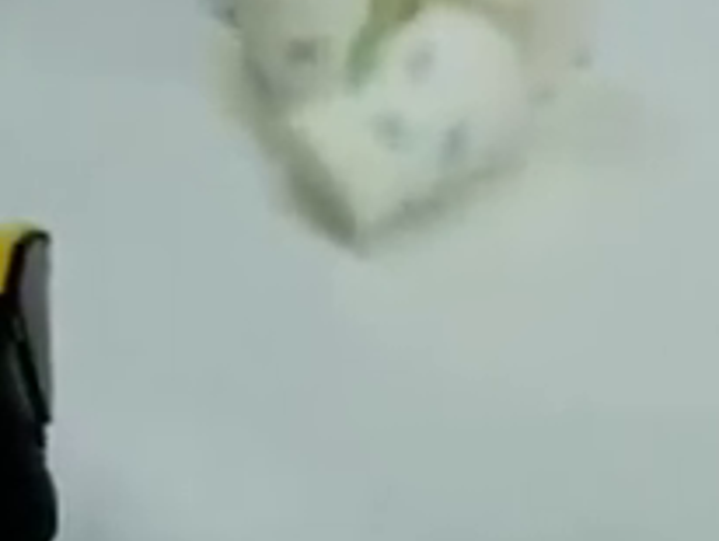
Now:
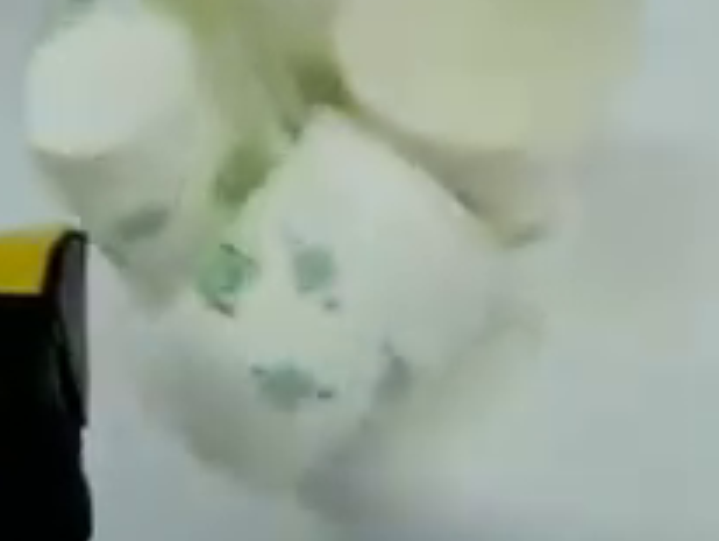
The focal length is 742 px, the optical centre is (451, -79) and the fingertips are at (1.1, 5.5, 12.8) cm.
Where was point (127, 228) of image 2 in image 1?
[291, 53]
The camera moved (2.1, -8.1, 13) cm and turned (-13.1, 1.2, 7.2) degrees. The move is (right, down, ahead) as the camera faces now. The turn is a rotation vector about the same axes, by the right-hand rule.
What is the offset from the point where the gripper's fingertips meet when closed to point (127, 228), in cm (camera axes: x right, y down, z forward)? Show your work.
Same point in image 1: (291, 53)
Lens distortion: too large to triangulate
Estimated depth ≈ 16.6 cm
Right of the camera ≈ -8.3 cm
Down from the camera ≈ 7.9 cm
From the fingertips = (right, down, depth) - fingertips = (-8.3, 7.9, 16.6) - (1.1, 5.5, 12.8) = (-9.4, 2.4, 3.8) cm
Between the fingers? no
